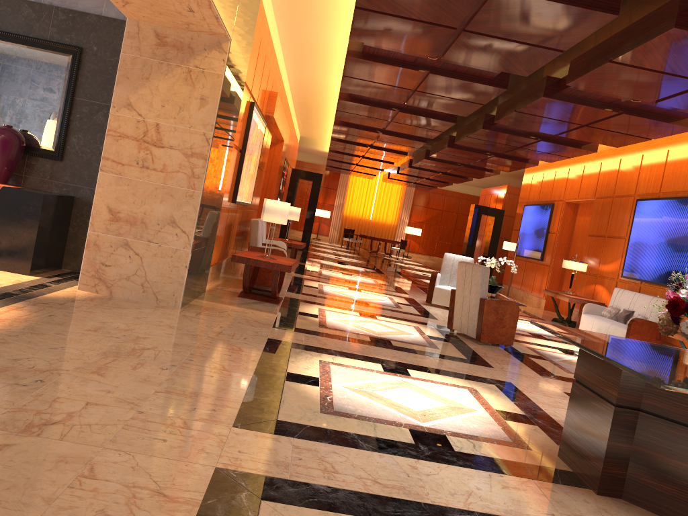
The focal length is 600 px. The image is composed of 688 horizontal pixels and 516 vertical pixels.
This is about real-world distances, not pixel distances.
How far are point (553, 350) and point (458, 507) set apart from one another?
5.84 meters

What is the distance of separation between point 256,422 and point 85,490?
3.77ft

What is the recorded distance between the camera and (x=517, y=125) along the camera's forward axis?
9911 millimetres

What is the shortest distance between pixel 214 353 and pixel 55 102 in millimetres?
4081

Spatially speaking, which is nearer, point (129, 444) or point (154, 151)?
point (129, 444)

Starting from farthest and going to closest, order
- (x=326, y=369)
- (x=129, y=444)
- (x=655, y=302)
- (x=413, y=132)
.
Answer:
1. (x=413, y=132)
2. (x=655, y=302)
3. (x=326, y=369)
4. (x=129, y=444)

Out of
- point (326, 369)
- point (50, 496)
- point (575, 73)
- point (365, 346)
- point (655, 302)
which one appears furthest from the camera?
point (655, 302)

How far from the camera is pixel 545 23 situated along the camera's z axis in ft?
17.7

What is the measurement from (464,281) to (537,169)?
32.3 ft

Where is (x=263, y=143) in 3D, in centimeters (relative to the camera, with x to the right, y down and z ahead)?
(-141, -158, 1034)

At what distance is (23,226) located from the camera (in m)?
6.14

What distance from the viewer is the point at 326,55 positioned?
11.2 metres

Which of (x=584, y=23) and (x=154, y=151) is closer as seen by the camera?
(x=584, y=23)

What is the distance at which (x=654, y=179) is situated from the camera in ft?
34.3

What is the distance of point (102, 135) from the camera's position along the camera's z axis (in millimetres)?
6919

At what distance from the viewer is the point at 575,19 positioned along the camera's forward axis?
203 inches

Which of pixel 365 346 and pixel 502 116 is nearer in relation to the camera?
pixel 365 346

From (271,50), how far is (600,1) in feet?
19.7

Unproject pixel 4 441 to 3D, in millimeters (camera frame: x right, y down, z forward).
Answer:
(-1430, 871, 2506)

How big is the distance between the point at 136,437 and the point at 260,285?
569 centimetres

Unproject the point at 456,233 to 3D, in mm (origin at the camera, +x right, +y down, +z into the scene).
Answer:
(5790, -37, 30630)

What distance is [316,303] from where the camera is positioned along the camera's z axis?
816cm

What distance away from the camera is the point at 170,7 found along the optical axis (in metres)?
5.25
